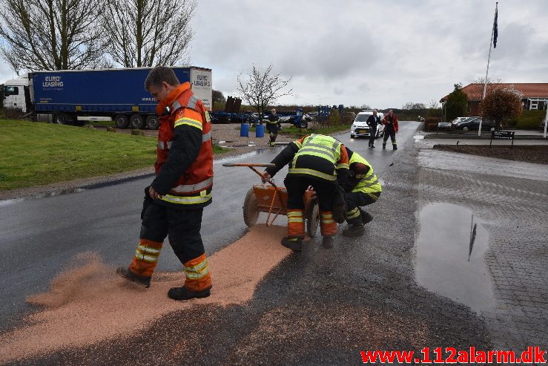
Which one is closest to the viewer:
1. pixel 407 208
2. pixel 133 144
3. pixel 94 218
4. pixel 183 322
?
pixel 183 322

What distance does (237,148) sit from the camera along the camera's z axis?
744 inches

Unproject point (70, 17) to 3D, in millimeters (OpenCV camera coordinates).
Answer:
(-14424, -11739, 30344)

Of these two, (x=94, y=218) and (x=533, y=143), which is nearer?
(x=94, y=218)

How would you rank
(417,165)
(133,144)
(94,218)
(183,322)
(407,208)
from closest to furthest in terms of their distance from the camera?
1. (183,322)
2. (94,218)
3. (407,208)
4. (417,165)
5. (133,144)

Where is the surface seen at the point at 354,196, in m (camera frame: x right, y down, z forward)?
(1.14, 0.19, 6.02)

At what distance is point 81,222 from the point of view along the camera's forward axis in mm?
6336

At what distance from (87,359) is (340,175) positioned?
350 centimetres

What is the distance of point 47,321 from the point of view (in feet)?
10.8

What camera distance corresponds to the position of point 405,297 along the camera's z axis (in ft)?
13.2

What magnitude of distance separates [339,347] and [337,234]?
2958 mm

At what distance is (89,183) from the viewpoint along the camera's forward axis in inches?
379

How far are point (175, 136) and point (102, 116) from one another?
27685mm

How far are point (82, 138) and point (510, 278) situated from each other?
743 inches

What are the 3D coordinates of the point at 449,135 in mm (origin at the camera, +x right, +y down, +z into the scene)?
(12807, -3473, 31281)

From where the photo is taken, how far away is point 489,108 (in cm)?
3139

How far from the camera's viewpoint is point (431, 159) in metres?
16.3

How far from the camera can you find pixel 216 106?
5097cm

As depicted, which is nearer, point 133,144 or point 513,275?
point 513,275

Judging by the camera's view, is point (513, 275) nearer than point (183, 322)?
No

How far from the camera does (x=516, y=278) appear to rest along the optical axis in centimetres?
469

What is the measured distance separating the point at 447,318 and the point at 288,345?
4.83 feet

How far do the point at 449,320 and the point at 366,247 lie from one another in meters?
1.93
